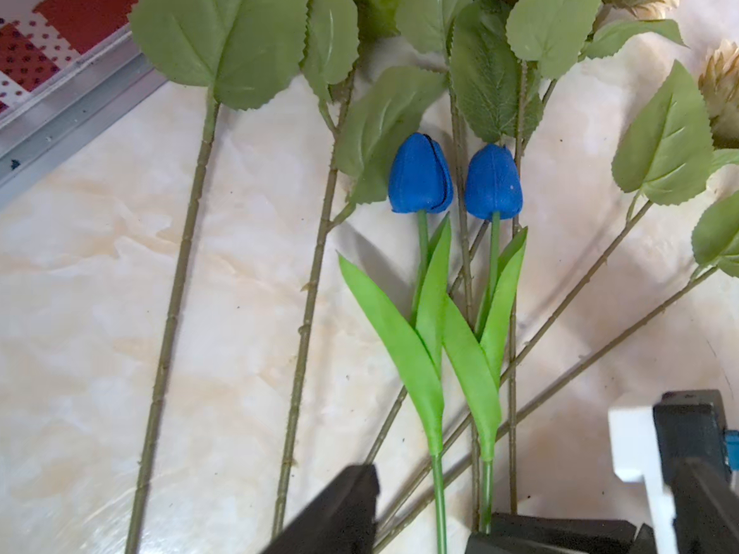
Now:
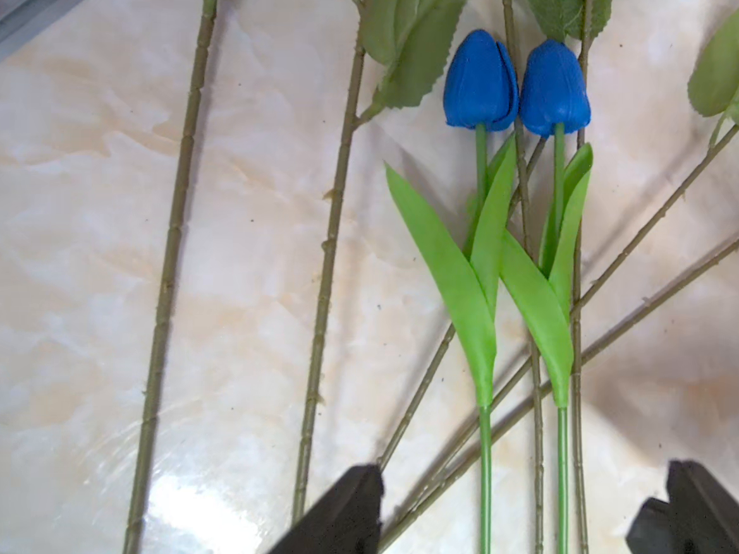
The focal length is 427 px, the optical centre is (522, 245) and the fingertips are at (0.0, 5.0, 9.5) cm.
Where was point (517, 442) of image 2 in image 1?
[457, 496]
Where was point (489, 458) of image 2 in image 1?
[442, 501]
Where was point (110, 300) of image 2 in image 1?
[112, 382]
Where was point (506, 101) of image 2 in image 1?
[441, 190]
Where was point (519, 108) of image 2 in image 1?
[462, 199]
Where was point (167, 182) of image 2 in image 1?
[166, 278]
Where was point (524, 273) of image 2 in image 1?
[460, 339]
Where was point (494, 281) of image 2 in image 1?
[438, 347]
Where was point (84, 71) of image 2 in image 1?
[101, 189]
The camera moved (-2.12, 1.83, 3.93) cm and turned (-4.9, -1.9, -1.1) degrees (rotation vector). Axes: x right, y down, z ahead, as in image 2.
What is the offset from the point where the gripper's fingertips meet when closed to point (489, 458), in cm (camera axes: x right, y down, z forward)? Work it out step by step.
In image 1: (442, 501)
Lens distortion: small
With the camera's turn undone = (442, 501) rotated by (4.9, 1.9, 1.1) degrees = (456, 451)
Parallax in x = 456 - 489 = -33 px
Pixels from centre = 456 - 522 = -66 px
Depth = (focal length * move right - pixels from centre * move ahead) / parallax = (427 * (-2.12) - (-66) * 3.93) / (-33) = (-905.24 - (-259.38)) / (-33) = -645.86 / (-33) = 19.6 cm
Right of the camera ≈ -1.5 cm
Down from the camera ≈ 9.2 cm
From the fingertips = (right, down, depth) - fingertips = (-1.5, 9.2, 19.6) - (0.0, 5.0, 9.5) = (-1.5, 4.2, 10.1) cm
Would the fingertips close on that exact spot? no
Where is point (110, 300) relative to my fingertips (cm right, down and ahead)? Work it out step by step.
In image 1: (112, 382)
Lens distortion: small
With the camera's turn undone = (112, 382) rotated by (4.9, 1.9, 1.1) degrees = (145, 332)
Parallax in x = 145 - 110 = 35 px
Pixels from centre = 145 - 522 = -377 px
Depth = (focal length * move right - pixels from centre * move ahead) / parallax = (427 * (-2.12) - (-377) * 3.93) / 35 = (-905.24 - (-1481.61)) / 35 = 576.37 / 35 = 16.5 cm
Right of the camera = (x - centre x) * depth / focal length = (110 - 522) * 16.5 / 427 = -15.9 cm
Down from the camera = (y - centre y) * depth / focal length = (300 - 245) * 16.5 / 427 = 2.1 cm
From the fingertips = (right, down, depth) - fingertips = (-15.9, 2.1, 16.5) - (0.0, 5.0, 9.5) = (-15.9, -2.9, 7.0) cm
Would the fingertips close on that exact spot? no
